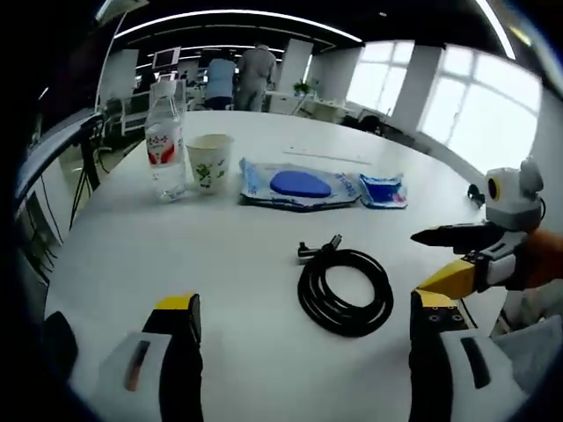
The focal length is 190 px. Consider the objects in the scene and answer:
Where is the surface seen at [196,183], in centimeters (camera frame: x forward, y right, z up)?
(25.4, -15.9, 5.2)

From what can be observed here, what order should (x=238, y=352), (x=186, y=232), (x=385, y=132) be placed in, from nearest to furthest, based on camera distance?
1. (x=238, y=352)
2. (x=186, y=232)
3. (x=385, y=132)

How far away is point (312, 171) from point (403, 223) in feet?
0.703

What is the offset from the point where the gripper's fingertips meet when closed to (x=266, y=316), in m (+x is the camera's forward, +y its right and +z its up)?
(0.031, -0.028, -0.042)

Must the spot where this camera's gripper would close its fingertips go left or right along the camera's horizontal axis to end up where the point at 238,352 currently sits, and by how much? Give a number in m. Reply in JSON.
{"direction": "left", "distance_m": 0.049}

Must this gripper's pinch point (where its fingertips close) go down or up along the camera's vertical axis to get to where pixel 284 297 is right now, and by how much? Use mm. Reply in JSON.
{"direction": "down", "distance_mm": 30}

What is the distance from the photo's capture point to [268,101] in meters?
2.601

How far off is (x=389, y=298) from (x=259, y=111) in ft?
9.416

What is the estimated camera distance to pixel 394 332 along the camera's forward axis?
6.25 inches

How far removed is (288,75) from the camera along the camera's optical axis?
167.12 inches

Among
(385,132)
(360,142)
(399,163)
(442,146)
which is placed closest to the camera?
(399,163)

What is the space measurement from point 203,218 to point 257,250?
0.297 feet

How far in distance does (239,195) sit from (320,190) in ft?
0.458

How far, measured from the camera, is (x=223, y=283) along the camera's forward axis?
0.169 metres

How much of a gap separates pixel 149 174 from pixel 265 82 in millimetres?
2541

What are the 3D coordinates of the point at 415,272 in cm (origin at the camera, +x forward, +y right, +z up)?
(23.7, 17.8, -8.4)

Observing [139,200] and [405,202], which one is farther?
[405,202]

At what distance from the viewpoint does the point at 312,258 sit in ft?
0.699

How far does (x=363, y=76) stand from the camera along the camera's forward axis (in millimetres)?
3136

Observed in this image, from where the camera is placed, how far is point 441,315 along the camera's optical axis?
0.066m

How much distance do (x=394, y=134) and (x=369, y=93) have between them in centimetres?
161.3

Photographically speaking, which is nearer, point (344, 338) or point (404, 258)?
point (344, 338)

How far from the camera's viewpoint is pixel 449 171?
45.54 inches

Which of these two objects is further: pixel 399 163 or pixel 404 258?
pixel 399 163

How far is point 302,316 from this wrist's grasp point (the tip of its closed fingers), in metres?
0.060

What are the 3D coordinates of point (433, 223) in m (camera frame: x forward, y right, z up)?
(0.368, 0.325, -0.016)

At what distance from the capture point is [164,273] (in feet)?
0.507
